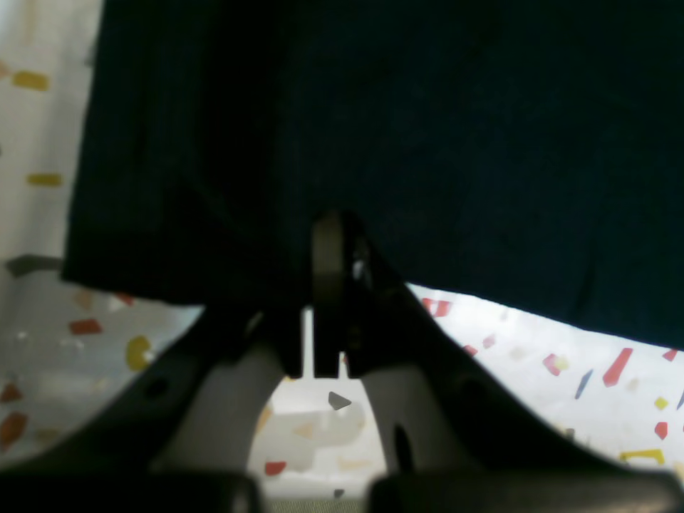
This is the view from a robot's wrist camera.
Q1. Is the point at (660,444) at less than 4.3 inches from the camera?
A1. No.

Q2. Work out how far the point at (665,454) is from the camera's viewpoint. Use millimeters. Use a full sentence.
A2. Relative to the camera, the point at (665,454) sits at a depth of 207 millimeters.

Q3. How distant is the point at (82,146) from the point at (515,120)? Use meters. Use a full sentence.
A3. The estimated distance from the point at (82,146) to the point at (515,120) is 0.156 meters.

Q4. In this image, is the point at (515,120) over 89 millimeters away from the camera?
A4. Yes.

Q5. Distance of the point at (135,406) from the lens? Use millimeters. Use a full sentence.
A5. Measured from the camera, the point at (135,406) is 59 millimeters away.

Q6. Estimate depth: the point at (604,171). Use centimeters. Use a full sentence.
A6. Looking through the camera, the point at (604,171) is about 17.2 centimeters away.

